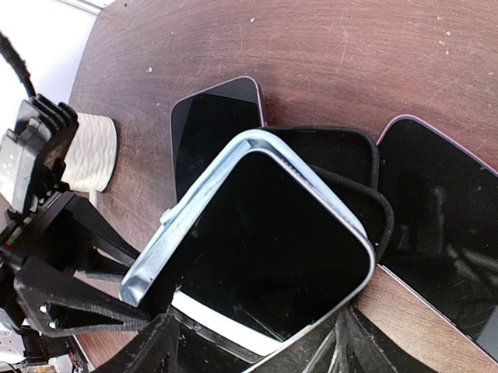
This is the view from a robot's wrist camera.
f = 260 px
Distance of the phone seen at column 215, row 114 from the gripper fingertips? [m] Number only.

0.130

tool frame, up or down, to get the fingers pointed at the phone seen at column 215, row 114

up

